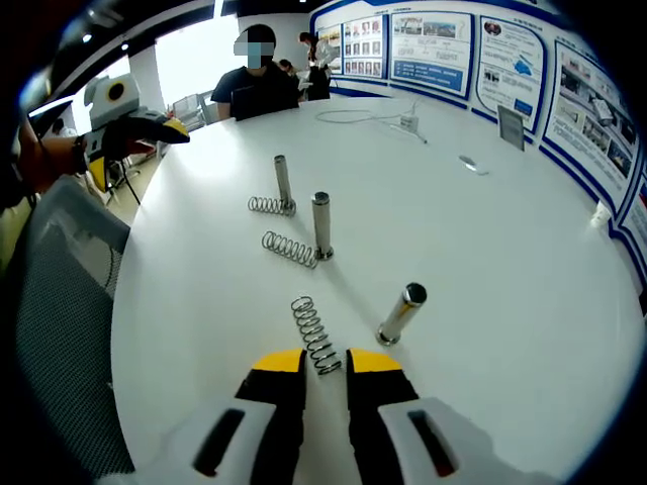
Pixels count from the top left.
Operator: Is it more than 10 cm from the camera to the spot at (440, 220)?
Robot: Yes.
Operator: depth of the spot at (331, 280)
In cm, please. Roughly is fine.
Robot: It's about 16 cm away.
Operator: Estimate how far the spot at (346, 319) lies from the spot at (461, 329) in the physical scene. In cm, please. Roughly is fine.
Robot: Looks like 9 cm.
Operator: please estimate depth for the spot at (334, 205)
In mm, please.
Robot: Approximately 224 mm.
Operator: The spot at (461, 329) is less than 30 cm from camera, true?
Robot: Yes.
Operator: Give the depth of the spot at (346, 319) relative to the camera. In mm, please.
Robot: Roughly 139 mm from the viewpoint.
